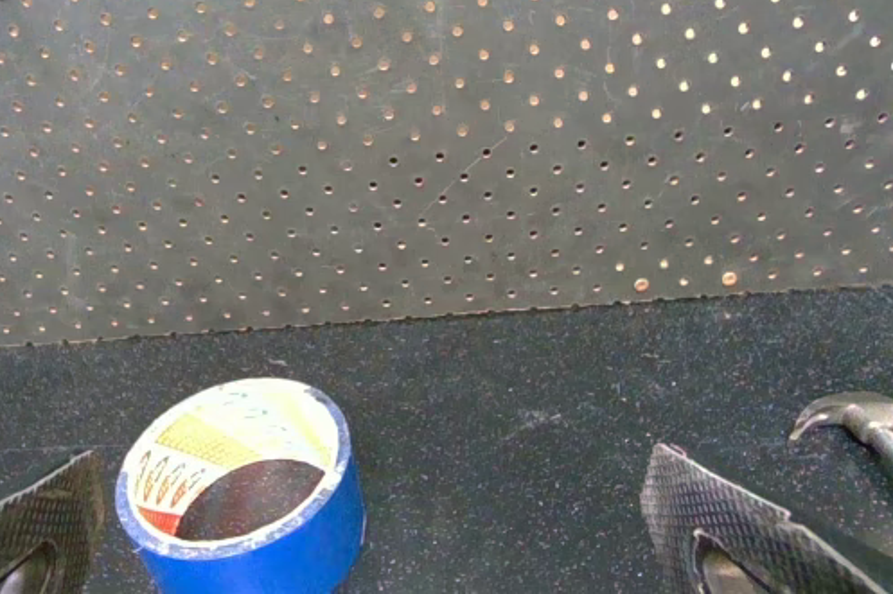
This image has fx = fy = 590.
[request] Which way and how far, horizontally and vertically, to line the fingers up with the blue tape roll? Round it.
[reply] 3 cm to the left and 11 cm down in the gripper's frame.
[request] How far apart sideways are the gripper tips and the pegboard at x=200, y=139, and in what direction? Round it.
[reply] Approximately 10 cm to the left.
[request] Is the hammer positioned less than 51 cm from the arm's fingertips? Yes or no?
[reply] yes
